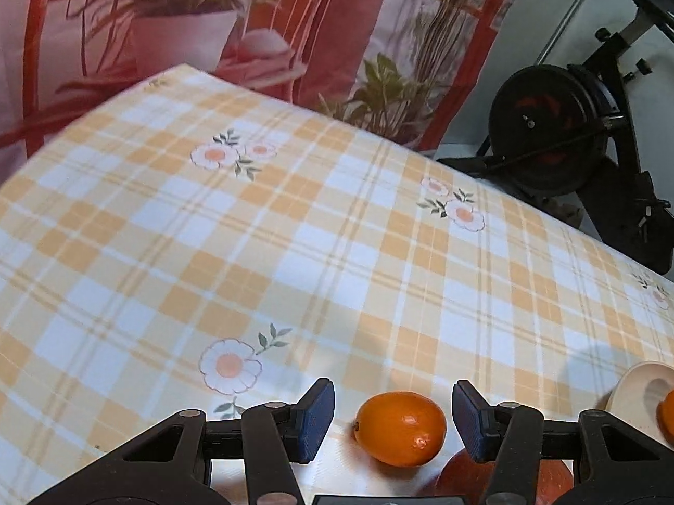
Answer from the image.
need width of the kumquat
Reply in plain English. 4.0 cm wide.
